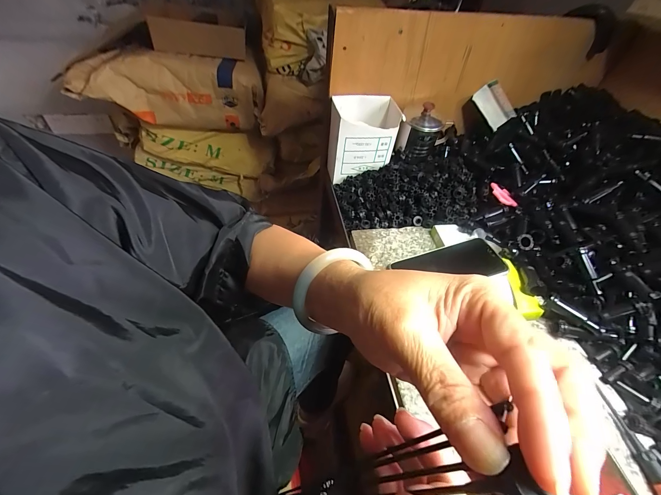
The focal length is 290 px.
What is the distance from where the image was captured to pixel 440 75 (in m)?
0.544

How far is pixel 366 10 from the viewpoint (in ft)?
1.407

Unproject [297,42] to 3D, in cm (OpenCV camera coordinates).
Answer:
(-10.1, -62.2, 86.8)

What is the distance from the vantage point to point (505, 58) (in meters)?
0.563

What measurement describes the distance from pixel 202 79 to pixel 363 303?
0.969m

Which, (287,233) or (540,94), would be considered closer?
(287,233)

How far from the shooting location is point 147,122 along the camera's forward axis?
89.7 cm

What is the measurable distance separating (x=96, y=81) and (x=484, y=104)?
0.996 meters

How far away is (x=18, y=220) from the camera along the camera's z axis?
15.1cm

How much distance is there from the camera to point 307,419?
789 mm

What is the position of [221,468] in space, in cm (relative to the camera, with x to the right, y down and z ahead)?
(-9.6, 19.4, 25.0)

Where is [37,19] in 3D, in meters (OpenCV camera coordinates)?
(-1.101, -0.855, 1.075)

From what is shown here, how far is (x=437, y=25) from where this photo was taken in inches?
18.69

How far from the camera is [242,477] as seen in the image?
0.937ft

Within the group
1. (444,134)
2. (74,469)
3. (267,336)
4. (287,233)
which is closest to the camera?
(74,469)

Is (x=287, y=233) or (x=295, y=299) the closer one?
(x=295, y=299)

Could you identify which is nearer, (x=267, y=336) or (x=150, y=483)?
(x=150, y=483)

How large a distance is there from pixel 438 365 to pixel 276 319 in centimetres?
44.9

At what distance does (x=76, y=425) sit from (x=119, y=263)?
0.303 feet

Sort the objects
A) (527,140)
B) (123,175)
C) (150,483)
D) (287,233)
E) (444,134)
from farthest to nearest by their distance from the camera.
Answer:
1. (444,134)
2. (527,140)
3. (287,233)
4. (123,175)
5. (150,483)

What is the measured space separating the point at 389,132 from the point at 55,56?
1.524 metres

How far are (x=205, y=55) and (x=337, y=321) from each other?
105.1cm

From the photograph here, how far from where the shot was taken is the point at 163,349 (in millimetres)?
207
